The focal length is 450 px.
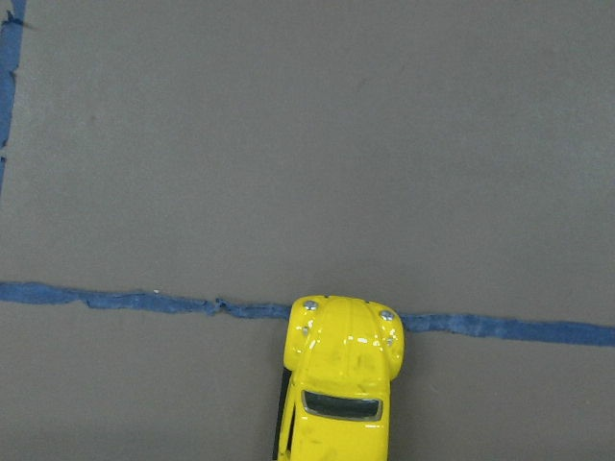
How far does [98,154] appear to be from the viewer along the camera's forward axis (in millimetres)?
206

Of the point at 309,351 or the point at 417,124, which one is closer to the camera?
the point at 309,351

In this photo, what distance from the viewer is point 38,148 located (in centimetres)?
20.5

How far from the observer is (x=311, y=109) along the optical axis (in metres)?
0.209

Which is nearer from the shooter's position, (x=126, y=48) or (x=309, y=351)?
(x=309, y=351)

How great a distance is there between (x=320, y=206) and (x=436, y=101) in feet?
0.245

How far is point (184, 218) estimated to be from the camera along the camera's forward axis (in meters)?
0.204

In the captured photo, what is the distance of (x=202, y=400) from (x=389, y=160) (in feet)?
0.451

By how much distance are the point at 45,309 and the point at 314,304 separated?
0.400 feet

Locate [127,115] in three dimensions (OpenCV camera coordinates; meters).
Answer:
(-0.084, -0.055, 0.207)

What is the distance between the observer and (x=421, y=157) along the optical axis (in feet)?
0.684

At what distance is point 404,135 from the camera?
0.209 metres

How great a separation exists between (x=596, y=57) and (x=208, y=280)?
0.213 m

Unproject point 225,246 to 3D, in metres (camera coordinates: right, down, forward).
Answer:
(-0.038, 0.006, 0.204)

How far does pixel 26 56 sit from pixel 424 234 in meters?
0.204

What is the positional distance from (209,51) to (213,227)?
0.083 metres

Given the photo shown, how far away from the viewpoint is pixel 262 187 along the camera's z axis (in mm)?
206

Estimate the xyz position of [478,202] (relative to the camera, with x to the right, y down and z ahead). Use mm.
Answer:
(79, -14, 208)

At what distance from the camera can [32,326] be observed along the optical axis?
0.199 meters

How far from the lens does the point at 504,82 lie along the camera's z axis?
0.212 m

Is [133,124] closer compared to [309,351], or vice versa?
[309,351]
